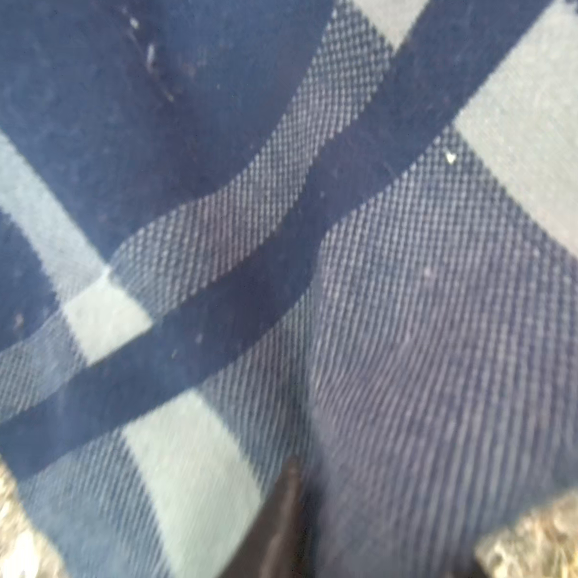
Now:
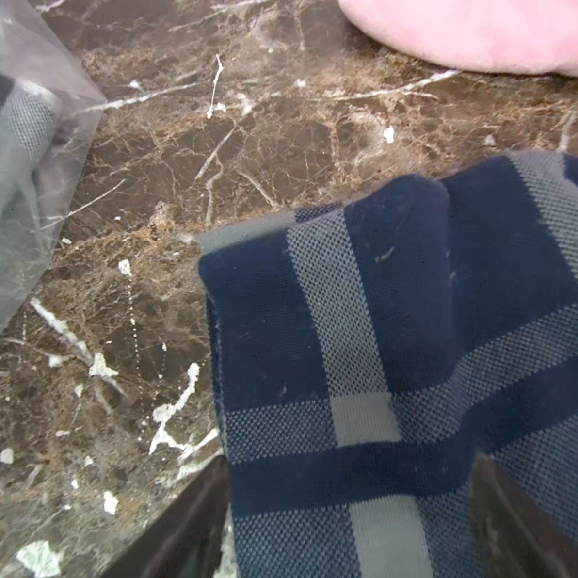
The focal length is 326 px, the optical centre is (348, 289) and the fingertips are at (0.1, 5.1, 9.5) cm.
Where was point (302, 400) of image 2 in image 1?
[41, 324]
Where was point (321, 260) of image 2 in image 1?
out of view
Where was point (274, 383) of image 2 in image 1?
[6, 316]
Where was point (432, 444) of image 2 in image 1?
[175, 312]
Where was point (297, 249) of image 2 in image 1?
out of view
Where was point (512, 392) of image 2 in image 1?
[302, 199]
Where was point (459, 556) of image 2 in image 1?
[277, 440]
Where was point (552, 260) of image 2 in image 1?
out of view
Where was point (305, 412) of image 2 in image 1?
[48, 337]
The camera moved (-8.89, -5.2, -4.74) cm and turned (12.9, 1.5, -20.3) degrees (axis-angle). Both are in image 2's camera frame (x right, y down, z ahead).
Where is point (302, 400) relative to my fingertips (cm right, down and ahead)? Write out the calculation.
Same point in image 1: (41, 324)
Lens distortion: small
Without the rotation = (41, 324) rotated by (-12.9, -1.5, 20.3) degrees = (15, 284)
Shift in x = 15 - 302 = -287 px
Pixels from centre = 15 - 348 = -333 px
Depth = (focal length × move right - pixels from centre × move ahead) / shift = (326 × (-8.89) - (-333) × (-4.74)) / (-287) = (-2898.14 - 1578.42) / (-287) = -4476.56 / (-287) = 15.6 cm
Right of the camera ≈ -2.2 cm
Down from the camera ≈ 5.0 cm
Offset = (right, down, depth) - fingertips = (-2.2, 5.0, 15.6) - (0.1, 5.1, 9.5) = (-2.3, -0.1, 6.1) cm
Between the fingers? no
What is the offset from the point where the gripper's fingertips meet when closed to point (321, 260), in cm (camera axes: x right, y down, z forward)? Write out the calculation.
Same point in image 1: out of view, so can't triangulate
Depth ≈ 14.9 cm
Right of the camera = (x - centre x) × depth / focal length = (321 - 348) × 14.9 / 326 = -1.2 cm
Down from the camera = (y - centre y) × depth / focal length = (260 - 289) × 14.9 / 326 = -1.3 cm
Offset = (right, down, depth) - fingertips = (-1.2, -1.3, 14.9) - (0.1, 5.1, 9.5) = (-1.3, -6.4, 5.4) cm
Between the fingers? no
